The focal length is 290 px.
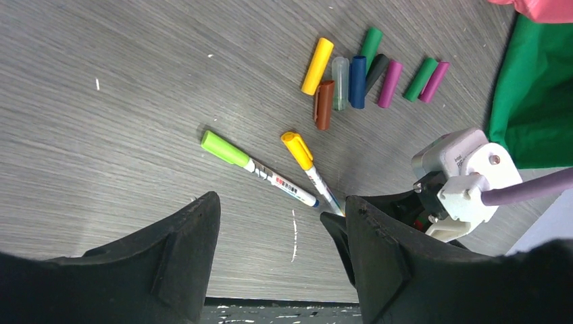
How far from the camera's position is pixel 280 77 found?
0.220m

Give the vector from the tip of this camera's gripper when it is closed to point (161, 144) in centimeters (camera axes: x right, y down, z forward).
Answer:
(-8.6, -3.2, 5.7)

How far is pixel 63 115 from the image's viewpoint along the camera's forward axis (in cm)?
17.3

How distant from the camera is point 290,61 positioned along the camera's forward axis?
218 millimetres

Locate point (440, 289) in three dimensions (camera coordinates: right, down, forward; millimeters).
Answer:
(30, 25, 57)

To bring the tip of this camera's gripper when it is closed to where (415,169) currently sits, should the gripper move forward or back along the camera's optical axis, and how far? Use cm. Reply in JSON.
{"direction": "forward", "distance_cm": 2.3}

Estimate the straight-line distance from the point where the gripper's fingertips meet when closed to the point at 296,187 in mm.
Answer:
125

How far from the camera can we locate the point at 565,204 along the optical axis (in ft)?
2.164

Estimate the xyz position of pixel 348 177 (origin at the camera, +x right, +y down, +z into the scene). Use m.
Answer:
(0.066, 0.014, 0.310)

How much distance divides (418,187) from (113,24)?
19.4cm

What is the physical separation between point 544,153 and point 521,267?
0.413 m

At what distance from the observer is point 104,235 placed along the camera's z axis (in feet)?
0.728

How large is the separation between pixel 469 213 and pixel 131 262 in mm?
142

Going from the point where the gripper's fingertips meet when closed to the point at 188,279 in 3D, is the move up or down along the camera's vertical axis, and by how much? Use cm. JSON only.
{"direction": "down", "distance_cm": 2.3}

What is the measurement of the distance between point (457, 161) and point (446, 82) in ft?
0.611

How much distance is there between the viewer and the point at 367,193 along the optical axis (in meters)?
0.340

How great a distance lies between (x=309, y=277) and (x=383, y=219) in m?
0.296

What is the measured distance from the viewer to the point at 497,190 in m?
0.125

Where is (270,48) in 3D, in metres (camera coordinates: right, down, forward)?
(-0.011, -0.082, 0.207)

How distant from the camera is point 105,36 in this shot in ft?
0.533

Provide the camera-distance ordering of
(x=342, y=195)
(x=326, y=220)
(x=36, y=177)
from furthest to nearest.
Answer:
1. (x=342, y=195)
2. (x=326, y=220)
3. (x=36, y=177)

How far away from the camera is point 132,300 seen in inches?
2.55

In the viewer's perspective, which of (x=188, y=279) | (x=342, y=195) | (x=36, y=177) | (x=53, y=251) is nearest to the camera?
(x=188, y=279)

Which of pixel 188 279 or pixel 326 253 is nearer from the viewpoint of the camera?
pixel 188 279

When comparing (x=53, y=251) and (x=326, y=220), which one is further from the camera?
(x=326, y=220)

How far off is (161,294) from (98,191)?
15.9 centimetres

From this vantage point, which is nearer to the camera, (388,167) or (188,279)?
(188,279)
